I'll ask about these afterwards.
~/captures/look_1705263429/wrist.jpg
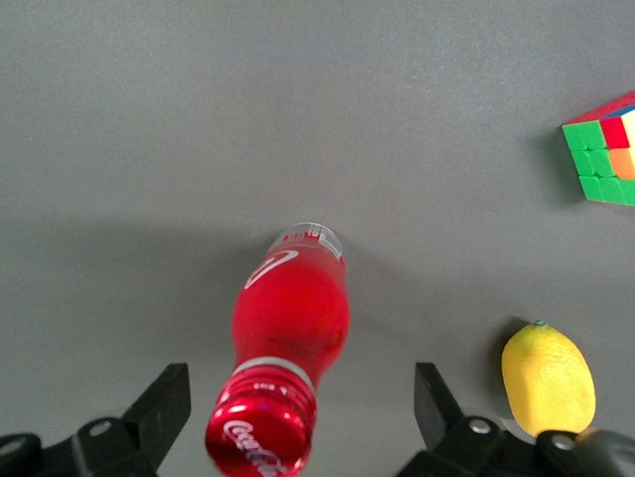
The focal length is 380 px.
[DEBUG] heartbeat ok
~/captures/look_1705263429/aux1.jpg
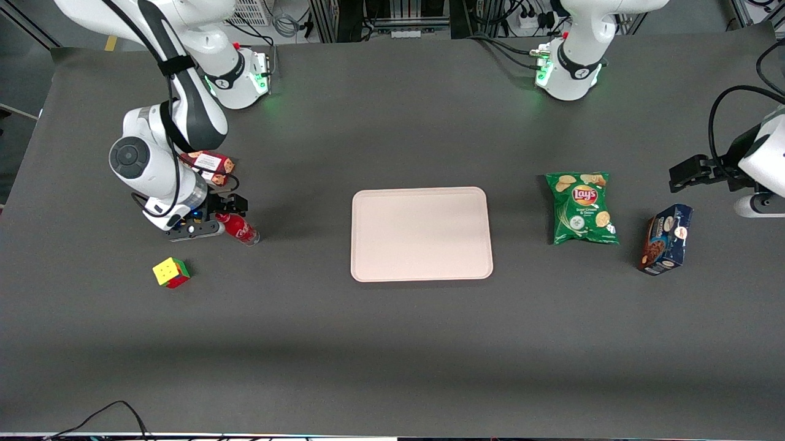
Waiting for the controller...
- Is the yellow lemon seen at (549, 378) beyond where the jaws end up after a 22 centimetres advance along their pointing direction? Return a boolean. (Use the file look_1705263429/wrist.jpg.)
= false
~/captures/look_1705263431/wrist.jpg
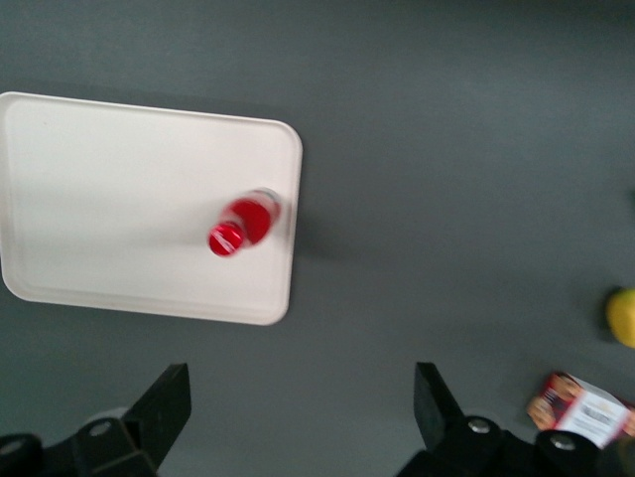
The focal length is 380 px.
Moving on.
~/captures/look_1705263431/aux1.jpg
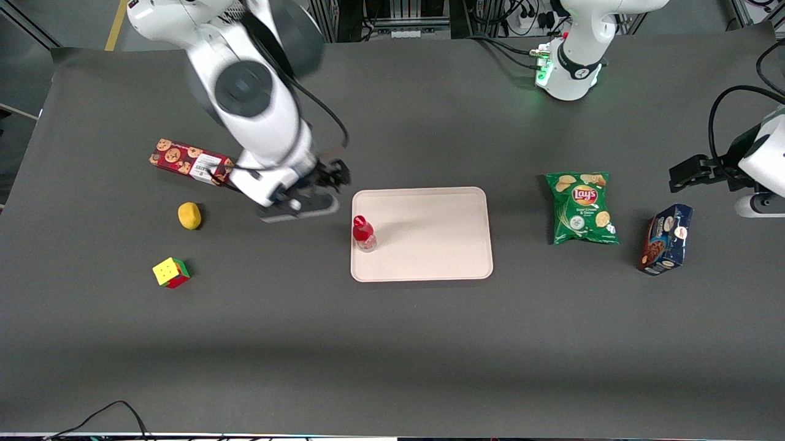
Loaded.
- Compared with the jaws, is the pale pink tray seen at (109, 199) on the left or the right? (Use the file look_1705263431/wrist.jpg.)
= left
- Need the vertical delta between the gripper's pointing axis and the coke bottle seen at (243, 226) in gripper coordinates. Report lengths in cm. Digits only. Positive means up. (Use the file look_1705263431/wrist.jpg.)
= 4.2
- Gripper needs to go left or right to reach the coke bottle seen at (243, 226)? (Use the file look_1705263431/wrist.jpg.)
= left
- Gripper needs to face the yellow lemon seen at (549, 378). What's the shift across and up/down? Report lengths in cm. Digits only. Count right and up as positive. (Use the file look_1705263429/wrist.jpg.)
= 15.8, -5.0
